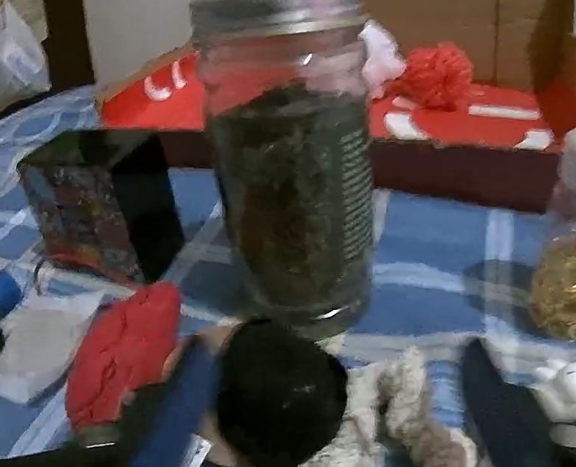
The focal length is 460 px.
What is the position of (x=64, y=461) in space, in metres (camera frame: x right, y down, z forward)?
(-0.040, 0.039, 0.066)

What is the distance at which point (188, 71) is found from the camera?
0.40 metres

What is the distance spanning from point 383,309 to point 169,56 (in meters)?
0.30

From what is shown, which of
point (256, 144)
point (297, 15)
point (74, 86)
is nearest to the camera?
point (297, 15)

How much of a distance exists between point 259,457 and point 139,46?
1682 mm

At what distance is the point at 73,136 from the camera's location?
0.21m

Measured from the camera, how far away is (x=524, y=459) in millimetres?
68

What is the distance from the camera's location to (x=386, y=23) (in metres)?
0.44

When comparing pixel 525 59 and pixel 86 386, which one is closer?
pixel 86 386

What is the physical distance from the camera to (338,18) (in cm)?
11.9

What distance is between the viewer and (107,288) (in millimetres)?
208

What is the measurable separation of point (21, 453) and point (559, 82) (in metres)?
0.50

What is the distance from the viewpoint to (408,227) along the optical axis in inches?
8.98

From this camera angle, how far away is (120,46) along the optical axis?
1544 mm

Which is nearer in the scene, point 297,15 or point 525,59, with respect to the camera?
point 297,15

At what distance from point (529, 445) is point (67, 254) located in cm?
22.3

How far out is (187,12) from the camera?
1389 millimetres

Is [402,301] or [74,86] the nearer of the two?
[402,301]

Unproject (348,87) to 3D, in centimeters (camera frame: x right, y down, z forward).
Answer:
(1.8, -4.5, 13.4)

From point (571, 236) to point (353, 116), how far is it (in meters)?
0.09

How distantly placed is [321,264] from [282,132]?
0.165 ft

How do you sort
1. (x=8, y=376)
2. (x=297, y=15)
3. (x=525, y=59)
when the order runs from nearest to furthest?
(x=297, y=15)
(x=8, y=376)
(x=525, y=59)

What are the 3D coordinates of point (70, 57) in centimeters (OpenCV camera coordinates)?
(-83.3, -65.1, 149.1)
